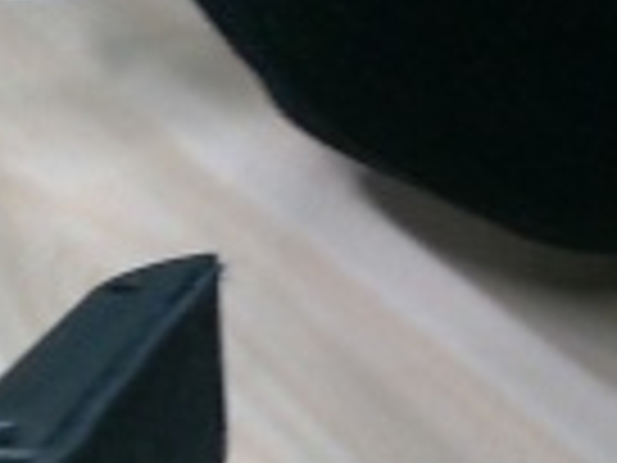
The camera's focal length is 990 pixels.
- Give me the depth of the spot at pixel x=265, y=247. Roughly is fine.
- approximately 8 in
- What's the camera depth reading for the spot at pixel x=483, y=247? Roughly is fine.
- approximately 7 in
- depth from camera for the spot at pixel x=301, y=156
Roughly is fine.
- approximately 9 in
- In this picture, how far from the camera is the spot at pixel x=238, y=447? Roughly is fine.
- approximately 7 in
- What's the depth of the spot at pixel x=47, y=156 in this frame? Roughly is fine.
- approximately 10 in
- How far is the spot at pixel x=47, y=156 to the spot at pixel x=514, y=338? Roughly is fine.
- approximately 5 in
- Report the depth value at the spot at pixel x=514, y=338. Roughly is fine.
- approximately 7 in
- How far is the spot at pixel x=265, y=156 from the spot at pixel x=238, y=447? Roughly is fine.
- approximately 3 in
